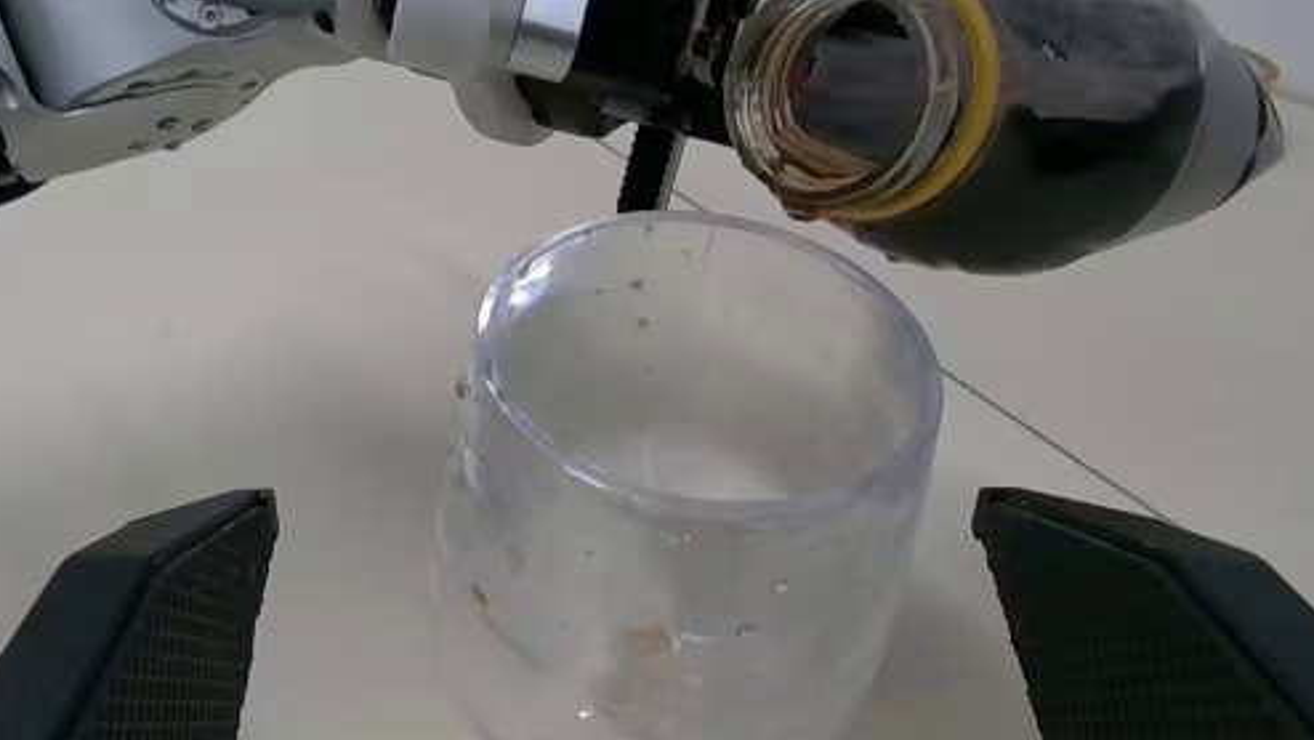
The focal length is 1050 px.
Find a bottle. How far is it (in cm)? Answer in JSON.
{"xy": [990, 89], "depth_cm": 12.2}
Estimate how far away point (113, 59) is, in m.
0.240
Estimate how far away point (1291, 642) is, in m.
0.068
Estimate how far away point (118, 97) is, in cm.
25.1
